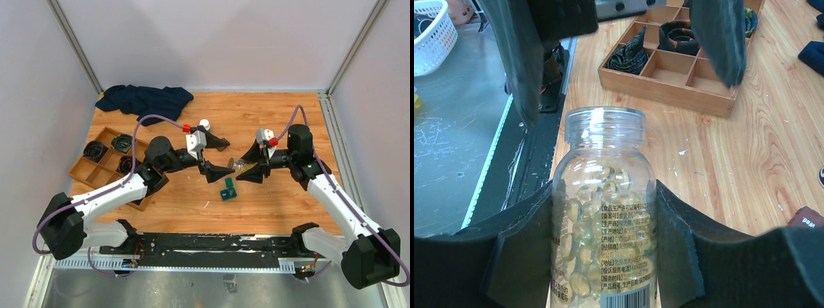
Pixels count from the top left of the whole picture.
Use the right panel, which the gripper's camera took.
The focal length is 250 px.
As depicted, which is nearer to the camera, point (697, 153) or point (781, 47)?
point (697, 153)

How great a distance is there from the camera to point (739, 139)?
419 millimetres

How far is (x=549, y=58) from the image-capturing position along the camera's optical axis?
49.4 centimetres

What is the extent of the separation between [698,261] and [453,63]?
0.767 m

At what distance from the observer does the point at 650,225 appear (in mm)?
104

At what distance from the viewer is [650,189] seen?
10.6cm

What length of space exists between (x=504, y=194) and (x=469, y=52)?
18.28 inches

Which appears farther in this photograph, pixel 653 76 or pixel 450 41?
pixel 450 41

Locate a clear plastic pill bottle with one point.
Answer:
[604,192]

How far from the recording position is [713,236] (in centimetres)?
6.5

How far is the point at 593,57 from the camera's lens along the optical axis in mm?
592

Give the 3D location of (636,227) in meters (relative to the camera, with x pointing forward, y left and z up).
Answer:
(0.098, -0.008, -0.029)

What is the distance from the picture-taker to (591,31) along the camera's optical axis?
0.159 meters

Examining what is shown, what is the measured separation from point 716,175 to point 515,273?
363mm

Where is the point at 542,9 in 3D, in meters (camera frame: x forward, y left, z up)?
(0.145, 0.044, 0.084)

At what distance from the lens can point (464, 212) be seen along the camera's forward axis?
40.3cm

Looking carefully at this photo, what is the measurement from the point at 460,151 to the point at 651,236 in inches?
19.19

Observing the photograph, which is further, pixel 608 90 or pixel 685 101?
pixel 608 90
